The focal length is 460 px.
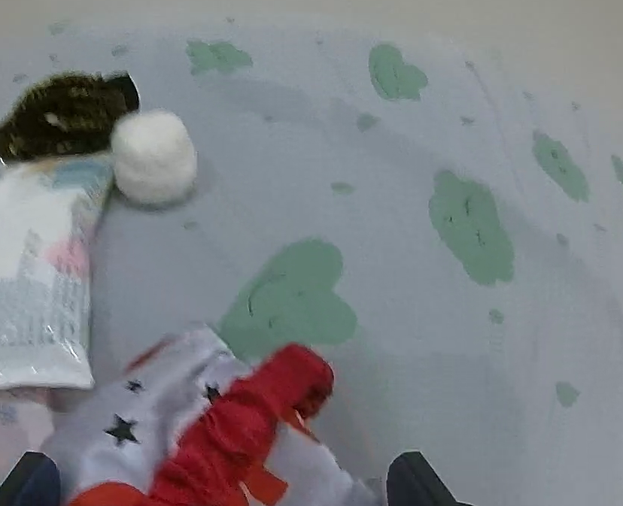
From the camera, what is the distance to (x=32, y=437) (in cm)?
11.6

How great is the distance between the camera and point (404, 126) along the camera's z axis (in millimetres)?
275

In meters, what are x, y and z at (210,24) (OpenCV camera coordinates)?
(-0.071, -0.185, 0.333)

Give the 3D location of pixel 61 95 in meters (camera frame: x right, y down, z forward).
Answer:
(-0.111, -0.078, 0.185)

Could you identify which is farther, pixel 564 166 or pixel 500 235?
pixel 564 166

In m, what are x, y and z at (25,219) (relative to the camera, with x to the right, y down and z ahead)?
(-0.107, -0.016, 0.153)

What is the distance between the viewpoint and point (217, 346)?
0.142 metres

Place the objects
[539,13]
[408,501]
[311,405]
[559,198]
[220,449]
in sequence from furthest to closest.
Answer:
[539,13]
[559,198]
[311,405]
[220,449]
[408,501]

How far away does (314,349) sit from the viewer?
0.540 ft

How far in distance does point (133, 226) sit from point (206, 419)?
106 millimetres

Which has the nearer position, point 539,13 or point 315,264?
point 315,264

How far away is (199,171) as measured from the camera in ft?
0.726

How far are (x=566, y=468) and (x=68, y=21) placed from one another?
446mm

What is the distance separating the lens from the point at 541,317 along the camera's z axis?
19.4cm

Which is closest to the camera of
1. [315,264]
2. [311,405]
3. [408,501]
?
[408,501]

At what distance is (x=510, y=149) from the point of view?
28.5 cm

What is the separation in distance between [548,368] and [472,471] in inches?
2.46

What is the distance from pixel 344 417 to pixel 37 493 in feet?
0.328

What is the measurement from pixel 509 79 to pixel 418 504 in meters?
0.370

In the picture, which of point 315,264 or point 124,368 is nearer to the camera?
point 124,368

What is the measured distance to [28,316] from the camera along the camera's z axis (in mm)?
126

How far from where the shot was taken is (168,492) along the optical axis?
3.98 inches

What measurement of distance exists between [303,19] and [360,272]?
0.848 ft
